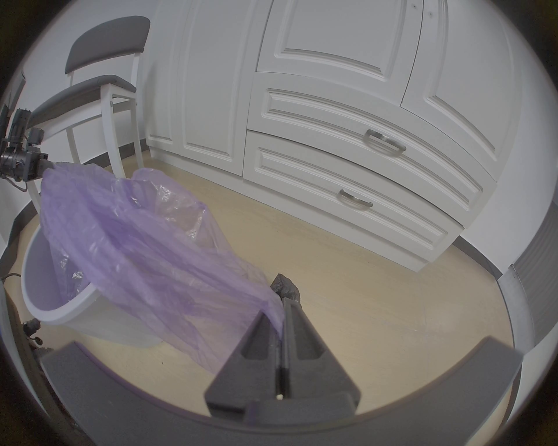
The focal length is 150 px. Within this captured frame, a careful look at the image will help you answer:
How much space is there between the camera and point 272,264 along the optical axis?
39.7 centimetres

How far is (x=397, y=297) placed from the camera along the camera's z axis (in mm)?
374

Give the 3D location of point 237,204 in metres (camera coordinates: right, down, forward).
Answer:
(-0.157, -0.073, 0.563)

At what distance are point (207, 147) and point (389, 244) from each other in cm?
79.2

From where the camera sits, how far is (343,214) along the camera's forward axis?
0.47m

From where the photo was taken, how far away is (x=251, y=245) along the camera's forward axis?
1.409 ft

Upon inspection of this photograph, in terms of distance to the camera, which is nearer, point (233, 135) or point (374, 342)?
point (374, 342)

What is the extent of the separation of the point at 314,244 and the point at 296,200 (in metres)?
0.17

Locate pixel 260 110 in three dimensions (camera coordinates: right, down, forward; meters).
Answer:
(-0.054, -0.338, 0.382)

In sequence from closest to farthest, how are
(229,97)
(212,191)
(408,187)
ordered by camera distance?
(408,187) < (229,97) < (212,191)

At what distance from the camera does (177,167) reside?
701 mm

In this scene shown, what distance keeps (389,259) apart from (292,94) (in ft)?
2.10

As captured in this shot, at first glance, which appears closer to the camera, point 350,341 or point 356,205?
point 350,341

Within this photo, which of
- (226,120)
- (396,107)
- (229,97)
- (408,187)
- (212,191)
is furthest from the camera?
(212,191)

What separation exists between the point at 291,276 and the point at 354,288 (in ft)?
0.61

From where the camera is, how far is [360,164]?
36.2 cm

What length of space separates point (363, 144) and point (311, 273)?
1.211 ft

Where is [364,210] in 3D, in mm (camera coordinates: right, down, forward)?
(269, -40, 432)

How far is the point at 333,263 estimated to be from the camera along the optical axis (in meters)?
0.44

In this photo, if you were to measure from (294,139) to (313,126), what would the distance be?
0.218 feet

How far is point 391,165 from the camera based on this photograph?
12.73 inches

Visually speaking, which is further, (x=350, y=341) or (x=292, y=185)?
(x=292, y=185)

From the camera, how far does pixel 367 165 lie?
13.92 inches
